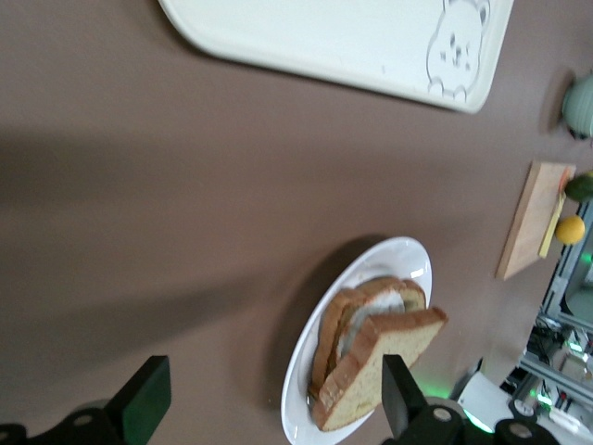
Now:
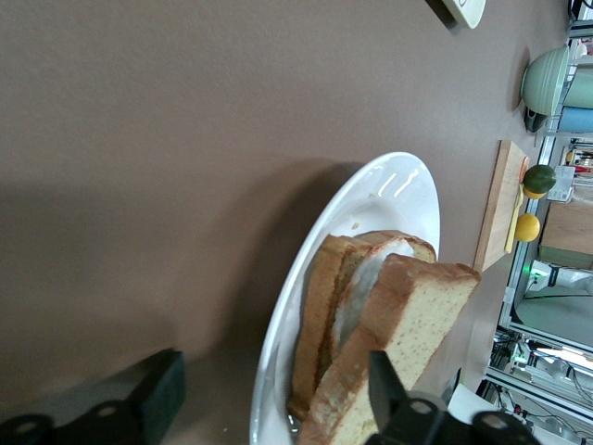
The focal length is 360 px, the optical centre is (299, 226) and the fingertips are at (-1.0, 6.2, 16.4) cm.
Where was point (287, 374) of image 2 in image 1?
[308, 371]
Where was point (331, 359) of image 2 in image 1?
[334, 366]
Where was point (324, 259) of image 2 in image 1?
[332, 308]
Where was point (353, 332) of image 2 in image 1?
[345, 355]
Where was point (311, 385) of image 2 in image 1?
[322, 379]
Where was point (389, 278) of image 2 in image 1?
[365, 330]
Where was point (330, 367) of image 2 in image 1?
[331, 373]
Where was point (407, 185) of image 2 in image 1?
[402, 252]
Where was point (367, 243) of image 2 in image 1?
[363, 295]
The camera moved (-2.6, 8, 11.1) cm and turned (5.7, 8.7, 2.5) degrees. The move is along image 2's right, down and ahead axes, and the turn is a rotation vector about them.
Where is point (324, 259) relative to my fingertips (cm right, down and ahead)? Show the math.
Match in image 1: (332, 308)
Lens distortion: small
Corrected for the turn = (332, 308) rotated by (-5.7, -8.7, -2.5) degrees = (282, 346)
Disparity in y = 346 - 259 = 87 px
Pixels from centre = 346 - 226 = 120 px
Depth = (focal length × move down - pixels from centre × move ahead) / disparity = (360 × 8 - 120 × 11.1) / 87 = (2880 - 1332) / 87 = 1548 / 87 = 17.8 cm
Right of the camera = (x - centre x) × depth / focal length = (324 - 299) × 17.8 / 360 = 1.2 cm
Down from the camera = (y - centre y) × depth / focal length = (259 - 226) × 17.8 / 360 = 1.6 cm
Offset = (right, down, depth) - fingertips = (1.2, 1.6, 17.8) - (-1.0, 6.2, 16.4) = (2.2, -4.6, 1.4) cm
Between the fingers? no
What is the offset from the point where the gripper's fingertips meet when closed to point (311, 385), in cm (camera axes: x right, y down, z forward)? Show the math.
Match in image 1: (322, 379)
Lens distortion: small
Corrected for the turn = (322, 379) rotated by (-5.7, -8.7, -2.5) degrees = (275, 423)
Disparity in y = 423 - 385 = 38 px
Pixels from centre = 423 - 226 = 197 px
Depth = (focal length × move down - pixels from centre × move ahead) / disparity = (360 × 8 - 197 × 11.1) / 38 = (2880 - 2186.7) / 38 = 693.3 / 38 = 18.2 cm
Right of the camera = (x - centre x) × depth / focal length = (311 - 299) × 18.2 / 360 = 0.6 cm
Down from the camera = (y - centre y) × depth / focal length = (385 - 226) × 18.2 / 360 = 8.0 cm
Offset = (right, down, depth) - fingertips = (0.6, 8.0, 18.2) - (-1.0, 6.2, 16.4) = (1.6, 1.8, 1.8) cm
Between the fingers? no
